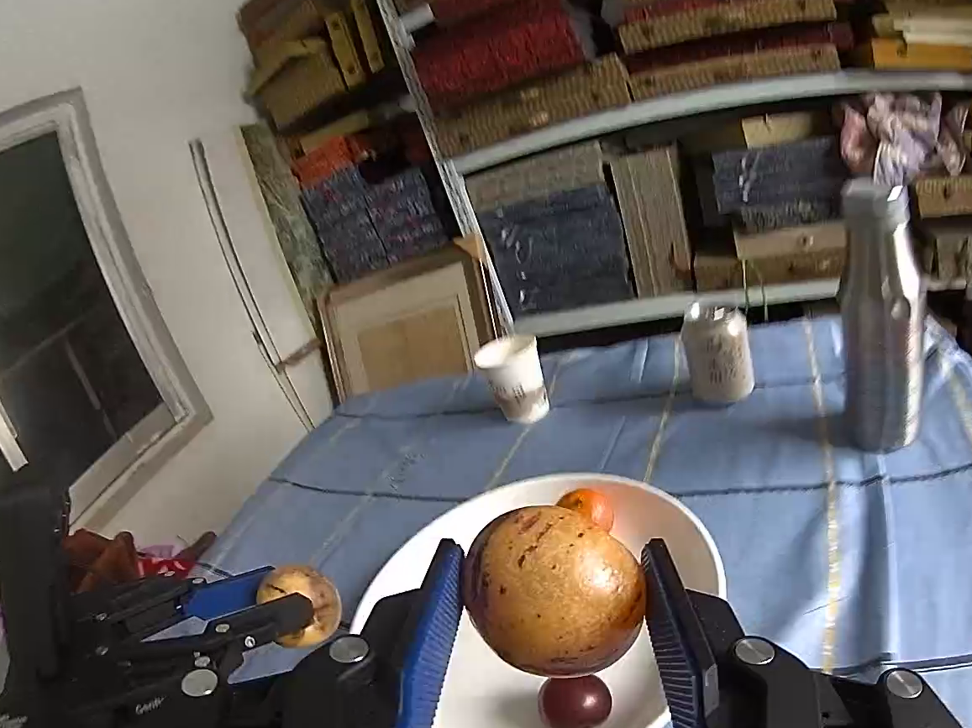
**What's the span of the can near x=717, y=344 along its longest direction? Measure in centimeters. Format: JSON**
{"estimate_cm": 9.6}

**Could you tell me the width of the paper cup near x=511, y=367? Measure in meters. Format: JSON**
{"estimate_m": 0.060}

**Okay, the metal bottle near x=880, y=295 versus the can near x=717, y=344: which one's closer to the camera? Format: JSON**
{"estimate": "metal bottle"}

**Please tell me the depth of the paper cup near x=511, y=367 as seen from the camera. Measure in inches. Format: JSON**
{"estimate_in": 21.9}

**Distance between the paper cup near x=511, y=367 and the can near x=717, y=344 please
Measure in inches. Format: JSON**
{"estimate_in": 8.6}

